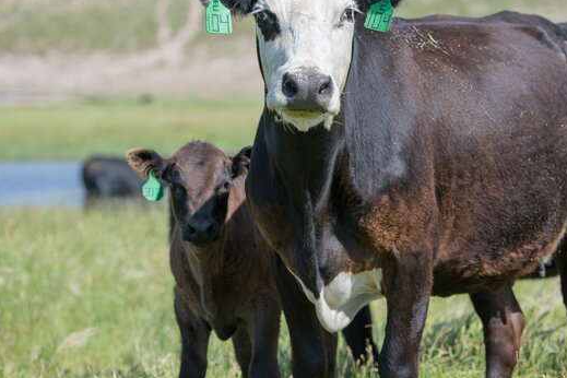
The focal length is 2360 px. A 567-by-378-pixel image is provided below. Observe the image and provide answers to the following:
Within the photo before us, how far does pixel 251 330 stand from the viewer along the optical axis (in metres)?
14.9

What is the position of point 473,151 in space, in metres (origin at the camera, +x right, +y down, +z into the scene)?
(1.02, -0.20, 12.61)

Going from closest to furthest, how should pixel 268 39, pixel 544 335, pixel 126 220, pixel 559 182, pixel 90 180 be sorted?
pixel 268 39, pixel 559 182, pixel 544 335, pixel 126 220, pixel 90 180

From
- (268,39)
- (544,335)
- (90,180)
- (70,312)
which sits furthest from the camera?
(90,180)

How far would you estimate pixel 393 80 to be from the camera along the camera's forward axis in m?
12.2

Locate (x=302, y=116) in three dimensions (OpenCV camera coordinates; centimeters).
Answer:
(8, -33, 1072)

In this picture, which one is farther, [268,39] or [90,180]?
[90,180]

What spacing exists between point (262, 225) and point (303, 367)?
0.79 m

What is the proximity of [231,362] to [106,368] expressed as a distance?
0.93 metres

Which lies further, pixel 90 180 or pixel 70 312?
pixel 90 180

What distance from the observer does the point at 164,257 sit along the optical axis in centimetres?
2619

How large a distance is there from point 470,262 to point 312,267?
1.46m

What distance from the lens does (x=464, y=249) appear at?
41.1 feet

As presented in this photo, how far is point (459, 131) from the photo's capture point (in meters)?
12.5

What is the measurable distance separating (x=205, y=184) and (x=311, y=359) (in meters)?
3.29

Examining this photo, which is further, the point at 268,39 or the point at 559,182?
the point at 559,182

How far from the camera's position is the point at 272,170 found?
11.8m

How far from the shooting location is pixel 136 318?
20892 millimetres

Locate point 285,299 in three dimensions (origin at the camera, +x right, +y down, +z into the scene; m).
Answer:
(0.01, 0.57, 12.19)

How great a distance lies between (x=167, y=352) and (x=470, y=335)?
2.48 metres

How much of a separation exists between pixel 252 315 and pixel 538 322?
3.35 meters

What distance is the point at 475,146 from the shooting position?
12640mm

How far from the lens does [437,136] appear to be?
40.3 feet
